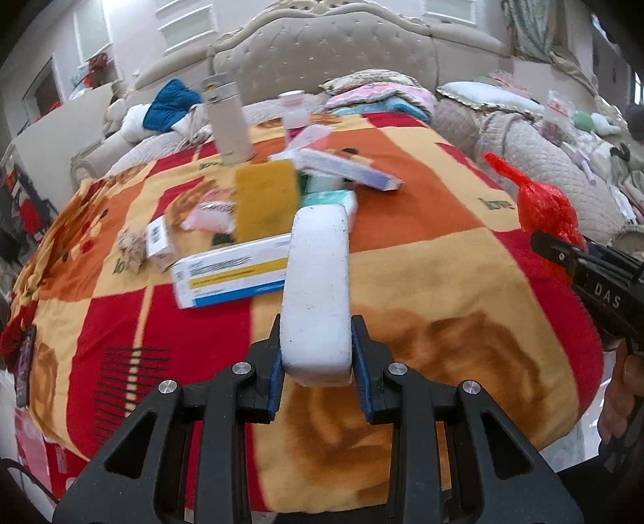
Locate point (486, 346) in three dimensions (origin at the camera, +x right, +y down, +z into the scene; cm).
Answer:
(13.0, 6.4, 15.2)

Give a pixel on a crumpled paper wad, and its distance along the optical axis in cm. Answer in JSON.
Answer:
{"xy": [131, 250], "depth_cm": 24.4}

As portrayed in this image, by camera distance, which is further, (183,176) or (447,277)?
(183,176)

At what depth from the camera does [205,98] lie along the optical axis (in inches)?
12.26

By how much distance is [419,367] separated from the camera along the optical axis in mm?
154

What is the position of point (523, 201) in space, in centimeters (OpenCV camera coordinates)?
(16.2, -4.9, 14.2)

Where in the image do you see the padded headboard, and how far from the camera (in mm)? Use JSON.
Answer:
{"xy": [342, 53], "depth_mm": 1095}

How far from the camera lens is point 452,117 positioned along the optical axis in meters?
0.919

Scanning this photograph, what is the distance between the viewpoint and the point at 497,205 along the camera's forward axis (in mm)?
259

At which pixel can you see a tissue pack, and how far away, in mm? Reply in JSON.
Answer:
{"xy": [330, 198], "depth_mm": 257}

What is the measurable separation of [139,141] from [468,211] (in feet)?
6.616

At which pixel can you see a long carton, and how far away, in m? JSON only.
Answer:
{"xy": [345, 169], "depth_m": 0.270}

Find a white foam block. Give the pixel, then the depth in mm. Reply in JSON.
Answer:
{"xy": [317, 282], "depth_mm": 107}

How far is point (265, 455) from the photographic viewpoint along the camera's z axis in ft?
0.407

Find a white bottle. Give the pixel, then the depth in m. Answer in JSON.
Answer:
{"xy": [293, 113], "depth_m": 0.371}

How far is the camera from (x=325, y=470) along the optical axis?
4.53 inches

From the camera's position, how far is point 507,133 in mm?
779

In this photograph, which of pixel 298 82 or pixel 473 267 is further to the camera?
pixel 298 82

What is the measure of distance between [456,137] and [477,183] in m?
0.917

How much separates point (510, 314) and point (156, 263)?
363 millimetres

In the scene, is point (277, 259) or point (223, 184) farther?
point (223, 184)

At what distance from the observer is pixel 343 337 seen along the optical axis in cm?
9.2

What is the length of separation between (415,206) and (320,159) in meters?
0.122
